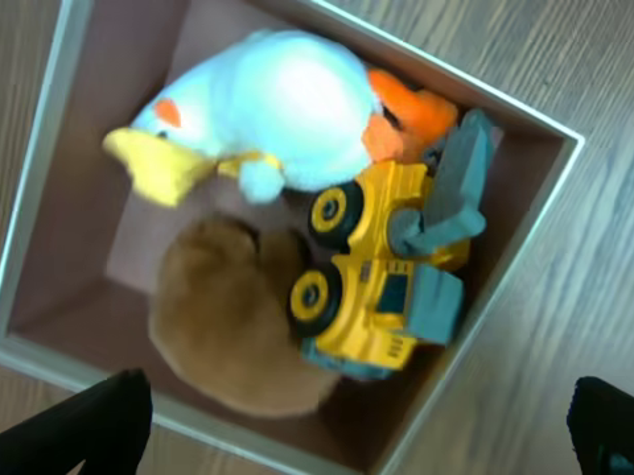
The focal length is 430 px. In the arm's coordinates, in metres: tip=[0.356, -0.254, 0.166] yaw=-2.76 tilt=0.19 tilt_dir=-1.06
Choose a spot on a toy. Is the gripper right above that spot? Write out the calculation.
Toy: pixel (374, 301)
Going straight down, the gripper lands at: (366, 256)
Offset right in the picture ≈ 0.004 m
Offset up in the picture ≈ -0.019 m
Picture right, in the arm's axes = (cos(yaw), sin(yaw)) = (cos(-2.76), sin(-2.76)) = (-0.928, -0.372)
Picture up, in the arm's axes = (-sin(yaw), cos(yaw)) = (0.372, -0.928)
Move = offset right · picture right + offset up · picture up = 0.004 · (-0.928, -0.372) + (-0.019) · (0.372, -0.928) = (-0.011, 0.016) m
Goal = tip + move = (0.356, -0.254) + (-0.011, 0.016) = (0.345, -0.238) m
Distance to move = √((-0.011)² + 0.016²) = 0.019 m
Lined up (within 0.02 m)? 0.019 < 0.02, so yes
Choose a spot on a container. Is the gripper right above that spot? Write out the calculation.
Container: pixel (89, 238)
Going straight down, the gripper lands at: (366, 256)
Offset right in the picture ≈ -0.149 m
Offset up in the picture ≈ -0.005 m, ignoring height (the point only appears above the landing spot because of the viewpoint)
Picture right, in the arm's axes = (cos(yaw), sin(yaw)) = (cos(-2.76), sin(-2.76)) = (-0.928, -0.372)
Picture up, in the arm's axes = (-sin(yaw), cos(yaw)) = (0.372, -0.928)
Move = offset right · picture right + offset up · picture up = -0.149 · (-0.928, -0.372) + (-0.005) · (0.372, -0.928) = (0.136, 0.060) m
Goal = tip + move = (0.356, -0.254) + (0.136, 0.060) = (0.492, -0.194) m
Distance to move = √(0.136² + 0.060²) = 0.149 m
Lined up (within 0.02 m)? 0.149 ≥ 0.02, so no
